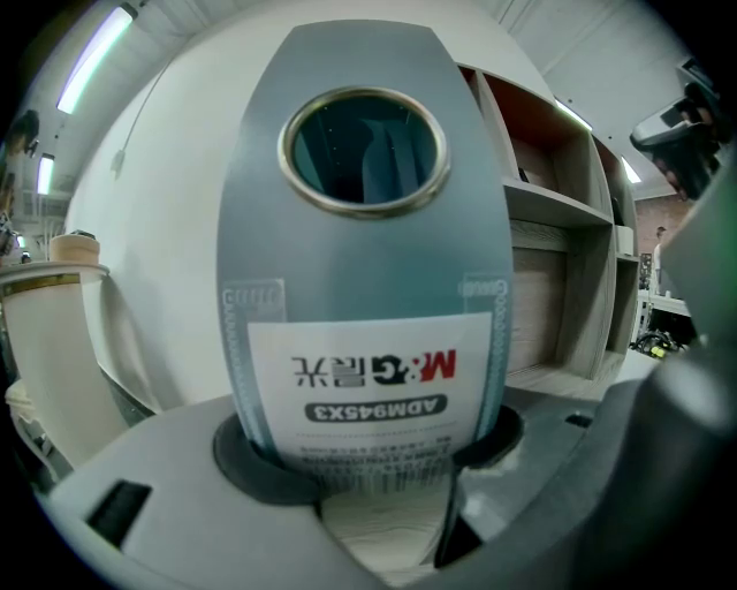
**Tell me the distance between the spot at (508, 158) and the spot at (212, 296). Report lengths in centimeters. No need to be exact. Write numbers in words.**
Fifty-six centimetres.

**In three-dimensional space, how far apart are the spot at (509, 375) and the spot at (517, 265) (centimeters)? No need to be exact. Write numbers in words.**
Twenty-four centimetres.

**How far off is the spot at (509, 375) from whoever took this picture (centimeters)? No need to be exact. Write numbers in words.**
Thirty-one centimetres.

**How far is the spot at (212, 296) from where the picture was taken (centimeters)? No need to be exact. Write numbers in words.**
Thirty centimetres.

**Which sits closer to the camera, the spot at (508, 158) or the spot at (517, 265), in this frame?**
The spot at (508, 158).

**how far is the spot at (519, 232) from the spot at (525, 294) in real life
Report lengths in centimeters. No need to be exact. Write numbers in words.**
Thirteen centimetres.

**Compute the depth of the spot at (519, 232) in camera coordinates. Report lengths in centimeters. No need to be exact. Write numbers in words.**
Twenty-seven centimetres.

**So how far away from us is the spot at (525, 294) in this picture (centimeters)? No need to be exact. Write numbers in words.**
Twenty-nine centimetres.

